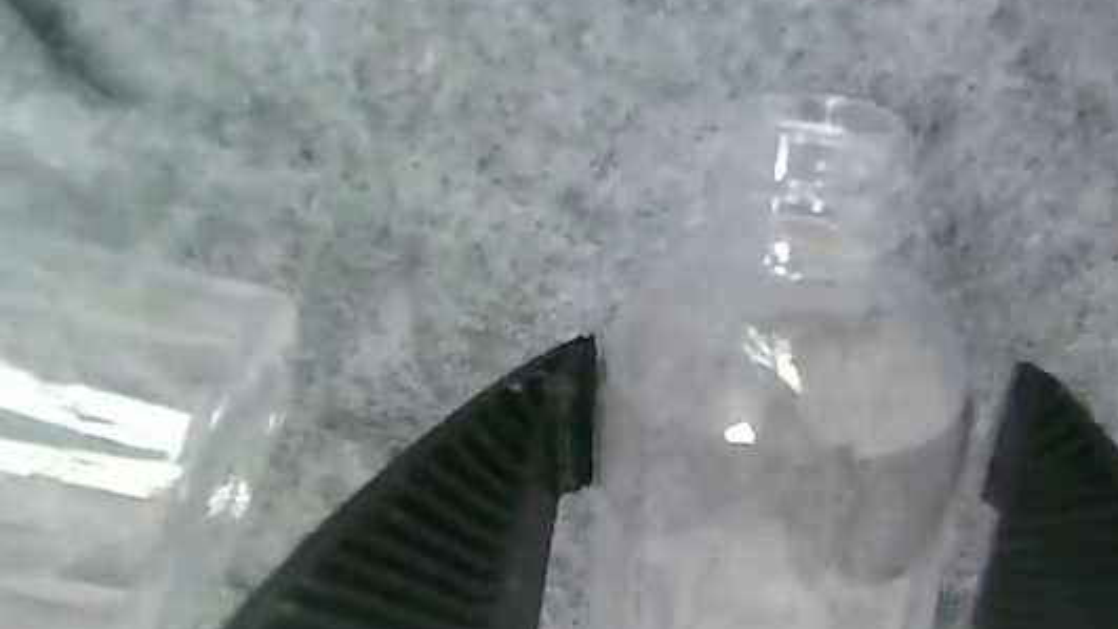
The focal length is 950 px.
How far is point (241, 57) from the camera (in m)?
0.108
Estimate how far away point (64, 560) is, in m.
0.128
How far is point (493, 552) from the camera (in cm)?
9.7
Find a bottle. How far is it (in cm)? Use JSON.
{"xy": [784, 421], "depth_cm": 11.5}
